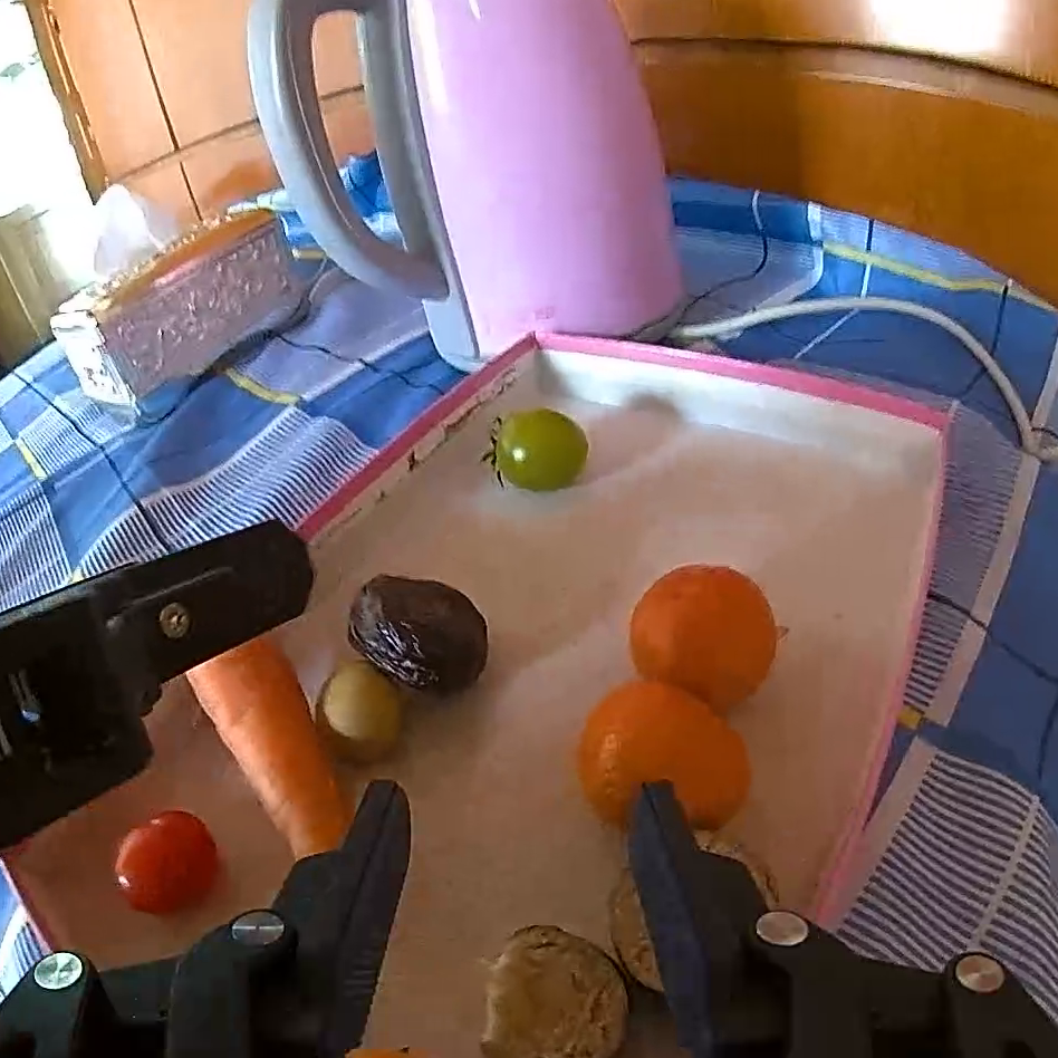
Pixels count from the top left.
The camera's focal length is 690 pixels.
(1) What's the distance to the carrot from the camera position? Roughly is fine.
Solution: 16 cm
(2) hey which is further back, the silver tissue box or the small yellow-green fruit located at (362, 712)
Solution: the silver tissue box
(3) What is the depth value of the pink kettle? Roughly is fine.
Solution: 24 cm
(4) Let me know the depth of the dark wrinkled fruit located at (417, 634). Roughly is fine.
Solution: 18 cm
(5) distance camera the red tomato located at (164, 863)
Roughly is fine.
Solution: 15 cm
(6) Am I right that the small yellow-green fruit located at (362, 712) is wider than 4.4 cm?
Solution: no
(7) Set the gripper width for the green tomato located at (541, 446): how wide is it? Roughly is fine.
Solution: 4 cm
